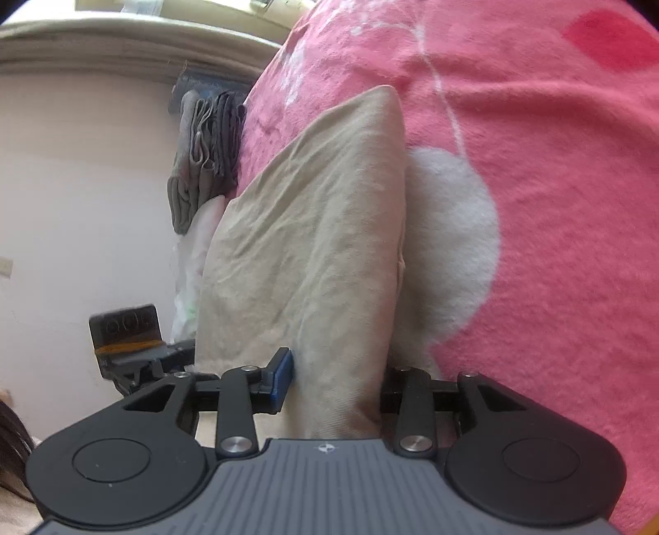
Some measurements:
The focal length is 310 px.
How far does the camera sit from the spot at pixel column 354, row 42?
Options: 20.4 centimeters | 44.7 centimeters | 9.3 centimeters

20.4 centimeters

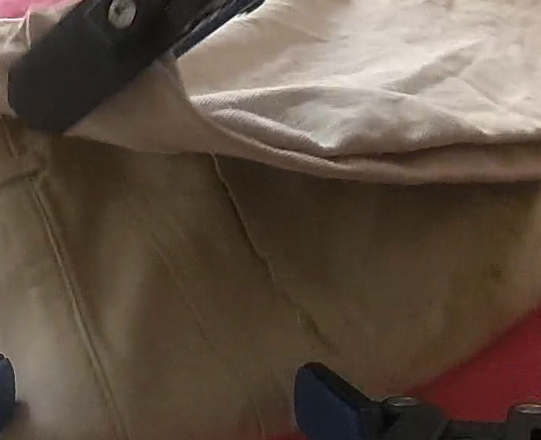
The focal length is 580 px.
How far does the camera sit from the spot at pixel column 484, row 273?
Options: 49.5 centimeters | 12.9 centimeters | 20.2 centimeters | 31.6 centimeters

20.2 centimeters

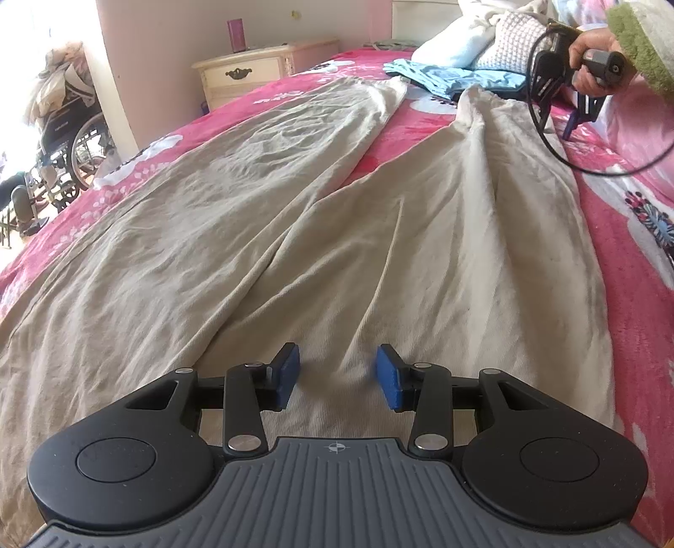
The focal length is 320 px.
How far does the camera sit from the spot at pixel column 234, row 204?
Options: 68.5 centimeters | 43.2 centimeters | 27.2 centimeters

27.2 centimeters

